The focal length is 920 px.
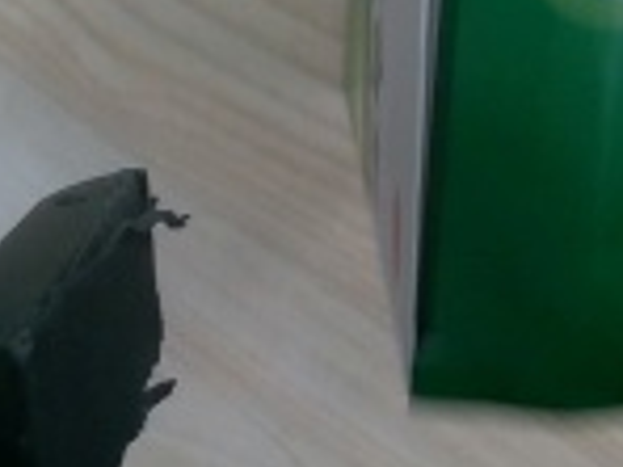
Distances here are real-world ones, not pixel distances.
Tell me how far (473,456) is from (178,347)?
0.290ft

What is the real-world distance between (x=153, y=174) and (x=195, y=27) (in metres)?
0.04

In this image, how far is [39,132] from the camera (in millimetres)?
219

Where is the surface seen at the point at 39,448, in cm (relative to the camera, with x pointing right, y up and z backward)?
(-2.1, -1.7, -7.4)

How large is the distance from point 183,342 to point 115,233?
15.3 cm

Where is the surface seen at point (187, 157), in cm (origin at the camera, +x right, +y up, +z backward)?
(-2.9, 1.9, -22.3)

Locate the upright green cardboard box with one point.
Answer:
(583, 31)

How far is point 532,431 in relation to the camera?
0.26m

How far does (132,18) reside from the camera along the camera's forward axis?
21.1cm

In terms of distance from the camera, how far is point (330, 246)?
0.766 ft

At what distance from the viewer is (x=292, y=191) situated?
0.23m

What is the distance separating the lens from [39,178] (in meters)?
0.22

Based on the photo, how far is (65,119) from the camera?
8.60 inches

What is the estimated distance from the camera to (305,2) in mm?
211
